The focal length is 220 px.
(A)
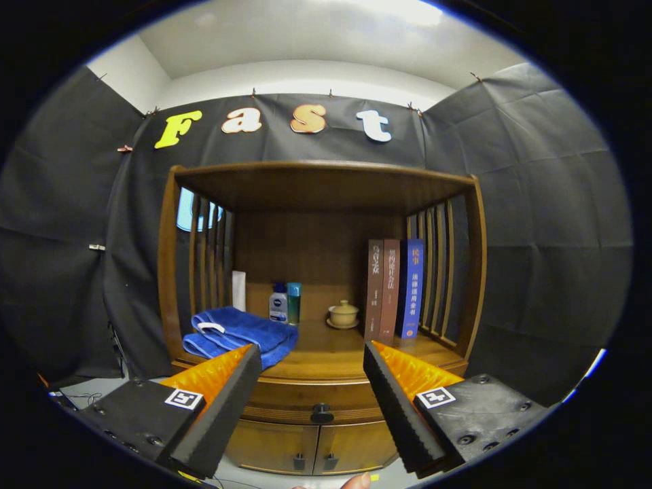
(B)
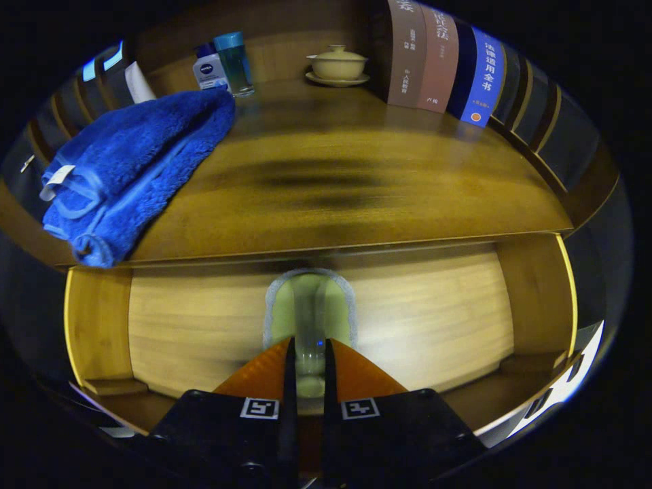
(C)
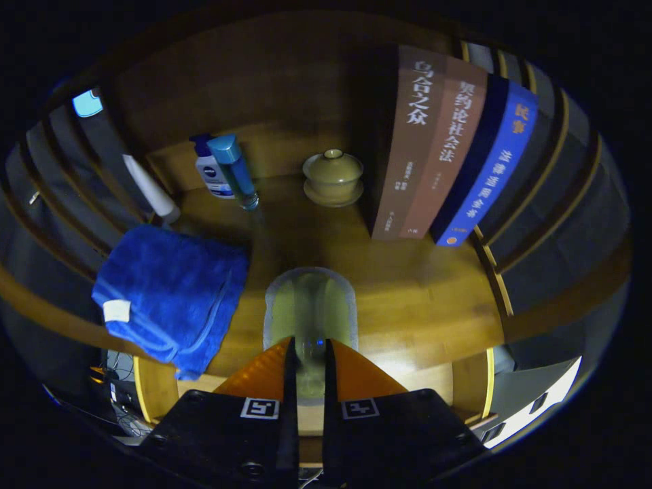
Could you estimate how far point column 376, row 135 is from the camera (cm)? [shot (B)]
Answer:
Looks like 15.8 centimeters.
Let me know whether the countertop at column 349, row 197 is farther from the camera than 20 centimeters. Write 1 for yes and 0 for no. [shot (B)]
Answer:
0
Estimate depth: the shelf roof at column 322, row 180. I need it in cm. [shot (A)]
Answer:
About 38.9 centimeters.
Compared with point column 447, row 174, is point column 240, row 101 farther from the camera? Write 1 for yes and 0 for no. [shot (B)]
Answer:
1
